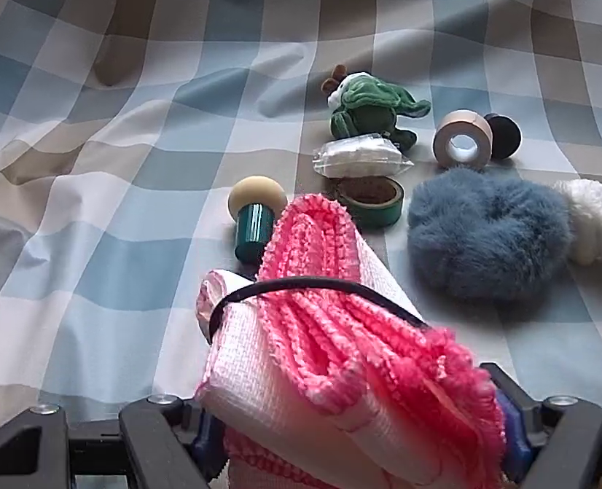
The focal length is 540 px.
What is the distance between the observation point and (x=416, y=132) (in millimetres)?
483

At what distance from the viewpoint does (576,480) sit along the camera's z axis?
66 mm

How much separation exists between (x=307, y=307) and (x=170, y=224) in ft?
0.880

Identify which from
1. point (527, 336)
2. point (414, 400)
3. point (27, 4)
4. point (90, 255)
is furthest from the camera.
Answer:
point (27, 4)

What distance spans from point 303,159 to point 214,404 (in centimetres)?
35.3

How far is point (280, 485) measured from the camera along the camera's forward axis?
102mm

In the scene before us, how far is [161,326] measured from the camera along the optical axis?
0.286 meters

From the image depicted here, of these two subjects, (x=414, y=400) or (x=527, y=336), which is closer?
(x=414, y=400)

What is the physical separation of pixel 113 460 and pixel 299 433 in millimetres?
37

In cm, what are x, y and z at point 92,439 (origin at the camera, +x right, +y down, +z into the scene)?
(-4.1, 3.7, 9.4)

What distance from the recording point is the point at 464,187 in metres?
0.322

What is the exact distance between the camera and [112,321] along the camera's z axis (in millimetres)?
286

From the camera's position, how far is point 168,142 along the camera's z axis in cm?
45.3

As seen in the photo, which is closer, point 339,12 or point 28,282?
point 28,282

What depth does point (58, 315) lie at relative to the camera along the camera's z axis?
280 millimetres

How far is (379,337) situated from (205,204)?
11.34 inches

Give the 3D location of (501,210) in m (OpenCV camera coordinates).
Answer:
(0.121, -0.021, 0.315)
